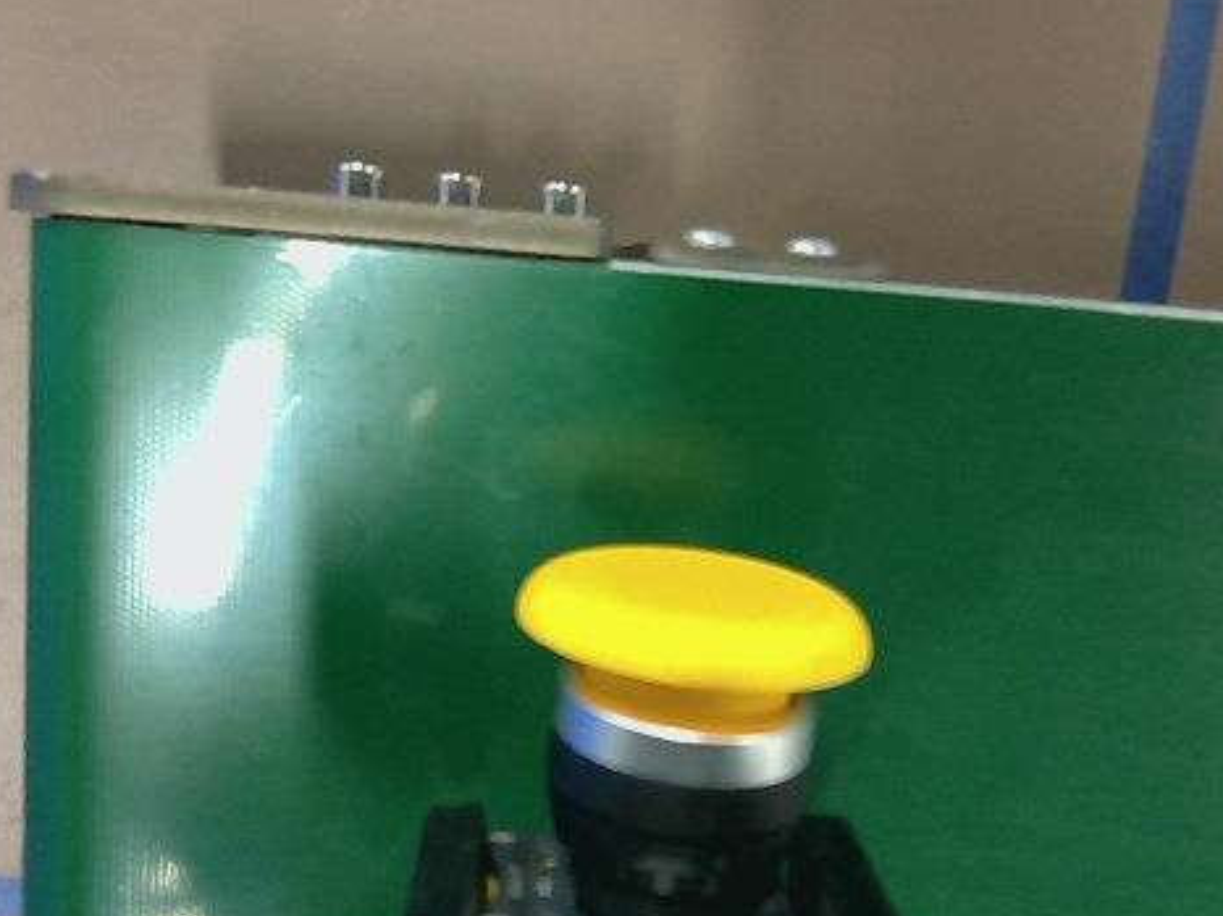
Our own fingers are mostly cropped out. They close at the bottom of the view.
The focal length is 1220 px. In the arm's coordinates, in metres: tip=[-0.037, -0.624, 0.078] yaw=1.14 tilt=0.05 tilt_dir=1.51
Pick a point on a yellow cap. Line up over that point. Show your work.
Yellow cap: at (678, 636)
Spot straight below the gripper: (604, 684)
Gap right in the picture ≈ 0.000 m
Gap up in the picture ≈ 0.038 m
Picture right, in the arm's axes = (cos(yaw), sin(yaw)) = (cos(1.14), sin(1.14)) = (0.418, 0.909)
Picture up, in the arm's axes = (-sin(yaw), cos(yaw)) = (-0.909, 0.418)
Move = gap right × picture right + gap up × picture up = 0.000 × (0.418, 0.909) + 0.038 × (-0.909, 0.418) = (-0.035, 0.016) m
Goal = tip + move = (-0.037, -0.624) + (-0.035, 0.016) = (-0.072, -0.608) m
Distance to move = √((-0.035)² + 0.016²) = 0.038 m
Lined up to begin with (within 0.02 m)? 0.038 ≥ 0.02, so no
